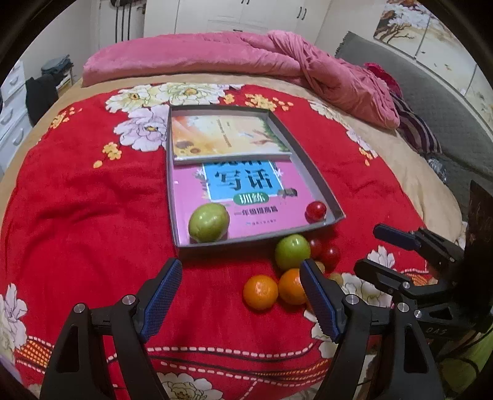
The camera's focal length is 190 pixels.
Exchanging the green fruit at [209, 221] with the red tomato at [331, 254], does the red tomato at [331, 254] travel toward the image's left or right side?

left

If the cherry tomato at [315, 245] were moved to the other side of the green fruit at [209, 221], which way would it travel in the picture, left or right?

left

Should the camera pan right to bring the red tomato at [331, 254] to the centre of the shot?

yes

